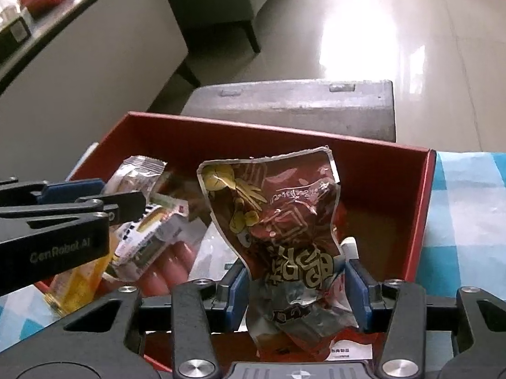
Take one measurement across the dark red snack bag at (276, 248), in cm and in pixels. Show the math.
Real size ≈ 7.6 cm
Edge pixels: (266, 158), (287, 336)
Size in pixels = √((287 - 266)² + (336 - 158)²) = 179 px
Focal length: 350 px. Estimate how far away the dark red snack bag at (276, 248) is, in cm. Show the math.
Distance from the camera = focal length · real size / size in pixels = 350 · 7.6 / 179 = 14.9 cm
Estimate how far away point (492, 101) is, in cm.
70.7
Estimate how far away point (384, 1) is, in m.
1.100
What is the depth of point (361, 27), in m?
0.991
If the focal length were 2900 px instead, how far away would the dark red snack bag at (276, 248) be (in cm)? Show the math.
Distance from the camera = focal length · real size / size in pixels = 2900 · 7.6 / 179 = 123.1 cm
